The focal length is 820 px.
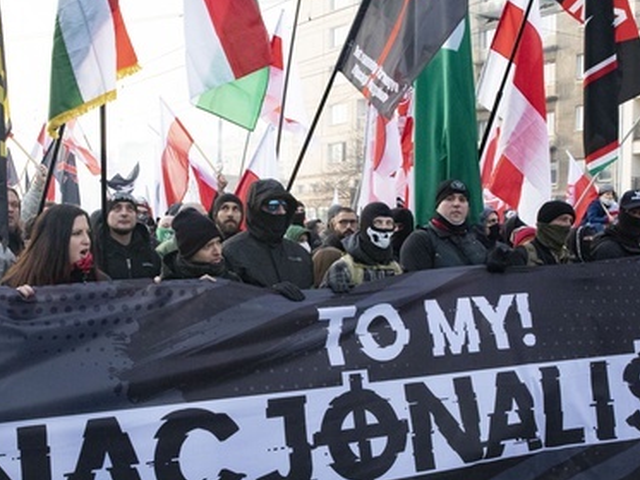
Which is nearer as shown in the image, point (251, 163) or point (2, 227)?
point (2, 227)

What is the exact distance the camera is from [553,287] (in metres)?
4.98

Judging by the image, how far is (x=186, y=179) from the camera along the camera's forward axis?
11870 mm

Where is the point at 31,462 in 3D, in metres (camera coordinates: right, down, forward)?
(-1.26, 0.97, 3.45)

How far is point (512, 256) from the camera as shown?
16.8 feet

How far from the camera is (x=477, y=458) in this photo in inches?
176

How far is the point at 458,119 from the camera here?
252 inches

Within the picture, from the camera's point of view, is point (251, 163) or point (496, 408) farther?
point (251, 163)

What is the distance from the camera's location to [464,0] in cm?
568

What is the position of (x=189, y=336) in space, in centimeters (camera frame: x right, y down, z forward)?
(-64, 47, 394)

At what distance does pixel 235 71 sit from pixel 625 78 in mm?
3155

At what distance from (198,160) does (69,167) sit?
293 cm

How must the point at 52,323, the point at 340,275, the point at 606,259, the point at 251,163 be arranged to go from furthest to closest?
1. the point at 251,163
2. the point at 606,259
3. the point at 340,275
4. the point at 52,323

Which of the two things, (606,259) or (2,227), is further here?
(606,259)

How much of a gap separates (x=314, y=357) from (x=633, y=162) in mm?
46057

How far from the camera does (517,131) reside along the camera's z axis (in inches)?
287

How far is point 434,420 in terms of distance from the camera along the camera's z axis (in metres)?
4.38

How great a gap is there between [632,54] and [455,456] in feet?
13.2

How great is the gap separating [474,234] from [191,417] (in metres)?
2.83

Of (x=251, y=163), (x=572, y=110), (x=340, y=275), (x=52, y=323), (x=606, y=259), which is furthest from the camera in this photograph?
(x=572, y=110)

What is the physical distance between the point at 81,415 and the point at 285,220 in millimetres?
1923

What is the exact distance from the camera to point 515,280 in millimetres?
4898

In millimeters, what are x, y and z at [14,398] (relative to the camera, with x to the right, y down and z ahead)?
(-1353, 701, 3501)
